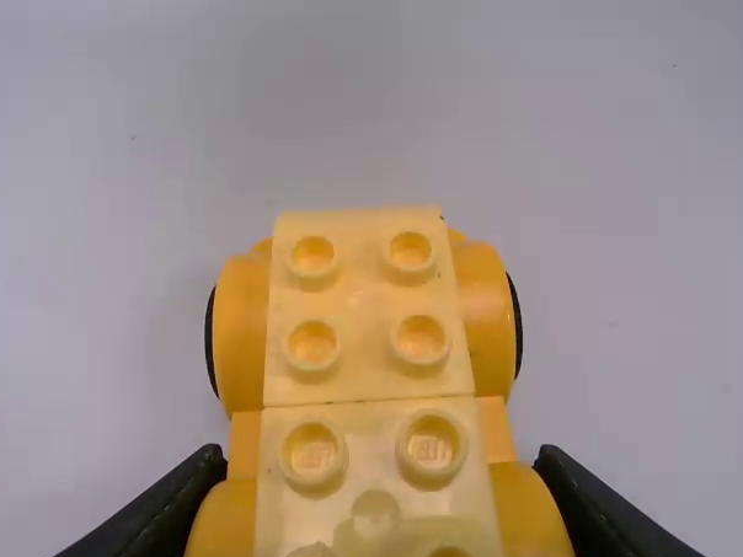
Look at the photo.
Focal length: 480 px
the pale yellow block at x=375, y=501 distance to camera: 0.07 metres
the curved yellow block at x=536, y=544 lateral offset from jaws: 0.02 metres right
the curved yellow block at x=536, y=544 z distance from camera: 0.07 metres
